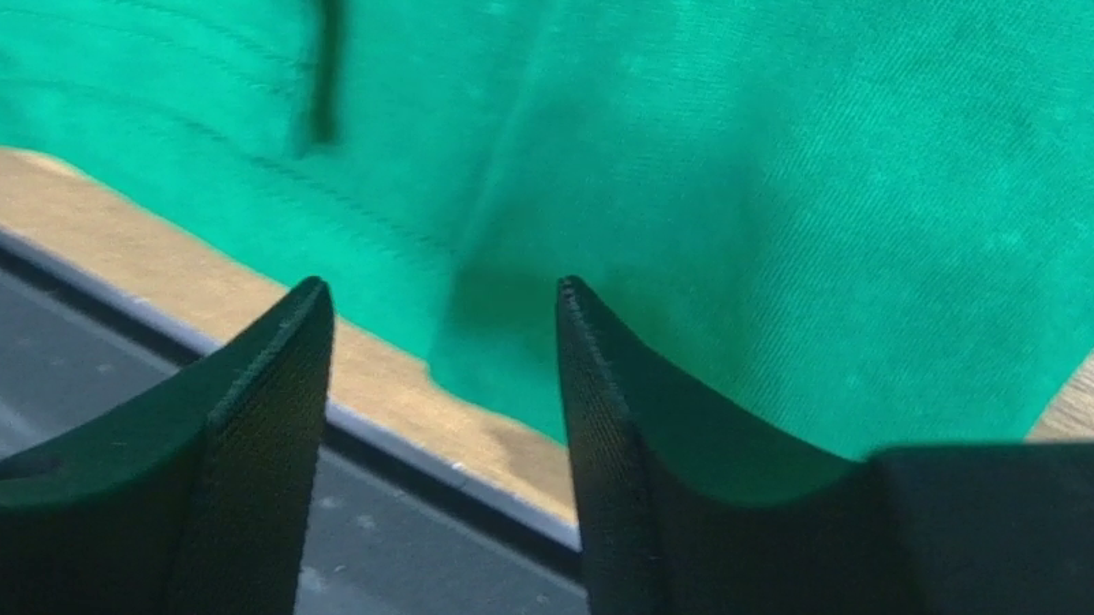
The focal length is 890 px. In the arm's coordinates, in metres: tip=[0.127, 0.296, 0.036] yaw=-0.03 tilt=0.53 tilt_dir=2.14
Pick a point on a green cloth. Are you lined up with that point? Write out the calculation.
Green cloth: pixel (777, 6)
Where the gripper would land: (481, 243)
Error right in the image ≈ 0.048 m
Error up in the image ≈ 0.047 m
Image right, in the arm's axes = (cos(yaw), sin(yaw)) = (cos(-0.03), sin(-0.03)) = (1.000, -0.030)
Image up, in the arm's axes = (-sin(yaw), cos(yaw)) = (0.030, 1.000)
Move = error right * image right + error up * image up = 0.048 * (1.000, -0.030) + 0.047 * (0.030, 1.000) = (0.049, 0.046) m
New position = tip + move = (0.127, 0.296) + (0.049, 0.046) = (0.176, 0.342) m
Length of the move = sqrt(0.049^2 + 0.046^2) = 0.067 m
Lined up (within 0.02 m)? 0.067 >= 0.02, so no
